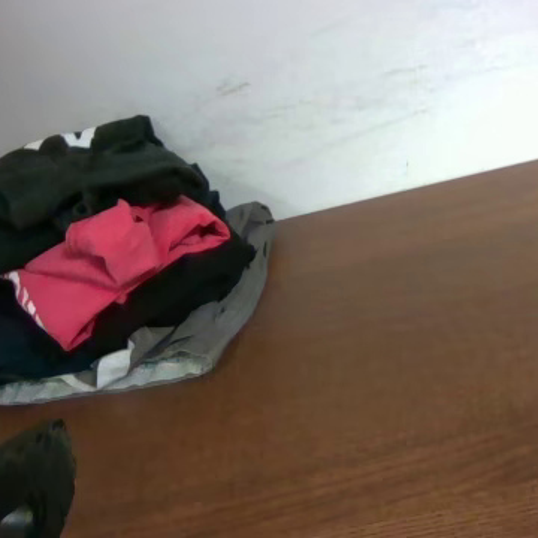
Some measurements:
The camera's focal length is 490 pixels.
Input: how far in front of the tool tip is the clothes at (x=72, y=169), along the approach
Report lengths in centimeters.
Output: 30.7 cm.
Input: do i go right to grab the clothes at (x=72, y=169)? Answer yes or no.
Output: No.
